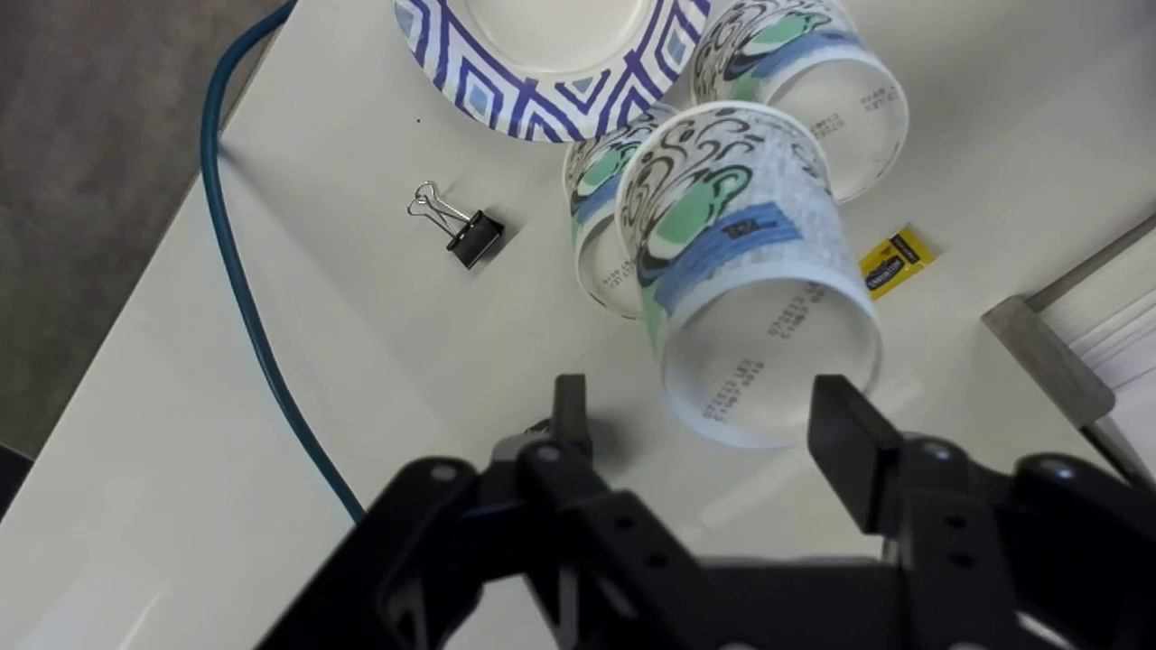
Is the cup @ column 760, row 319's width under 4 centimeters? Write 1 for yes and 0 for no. 0
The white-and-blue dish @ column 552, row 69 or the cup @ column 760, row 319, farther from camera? The white-and-blue dish
